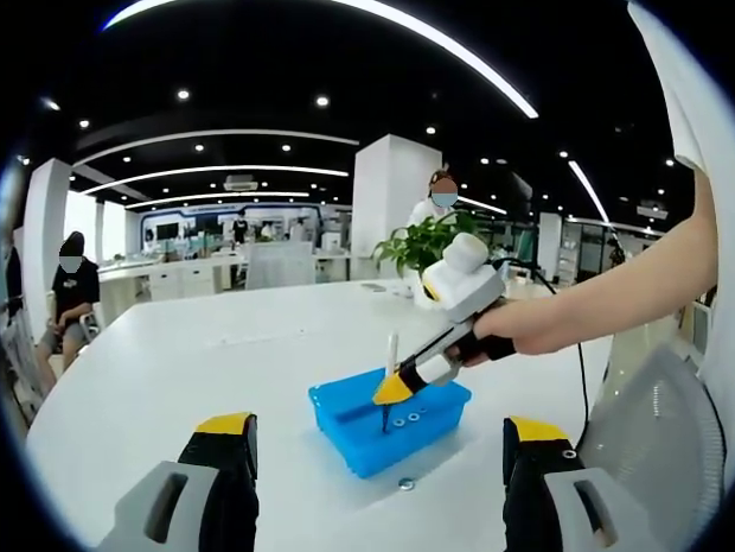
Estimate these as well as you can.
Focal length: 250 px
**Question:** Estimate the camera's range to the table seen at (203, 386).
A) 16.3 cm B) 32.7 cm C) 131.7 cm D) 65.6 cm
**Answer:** B

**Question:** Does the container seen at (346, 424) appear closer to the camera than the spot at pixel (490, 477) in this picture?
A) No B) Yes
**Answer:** A

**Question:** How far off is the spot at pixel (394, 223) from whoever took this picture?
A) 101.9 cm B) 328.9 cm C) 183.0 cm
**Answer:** B

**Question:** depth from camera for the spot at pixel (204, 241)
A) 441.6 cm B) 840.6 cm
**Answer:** A

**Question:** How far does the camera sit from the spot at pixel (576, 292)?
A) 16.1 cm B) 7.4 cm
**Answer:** A

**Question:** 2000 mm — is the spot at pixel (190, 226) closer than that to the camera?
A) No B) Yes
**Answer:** A

